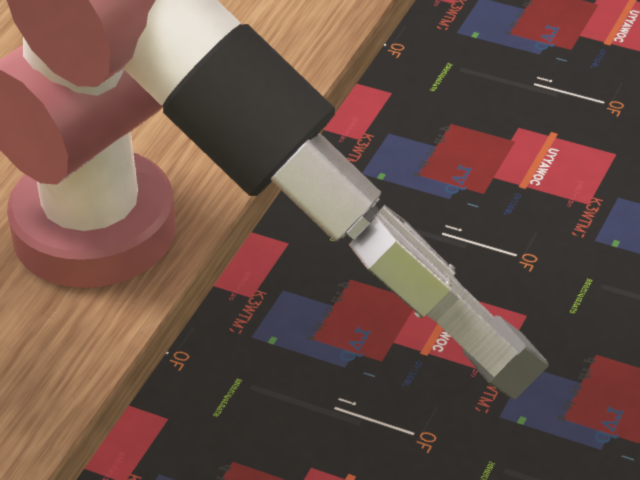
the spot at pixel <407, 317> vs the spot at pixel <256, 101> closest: the spot at pixel <256, 101>
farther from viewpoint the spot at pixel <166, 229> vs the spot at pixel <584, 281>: the spot at pixel <584, 281>
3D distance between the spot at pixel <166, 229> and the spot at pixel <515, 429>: 1.0 metres
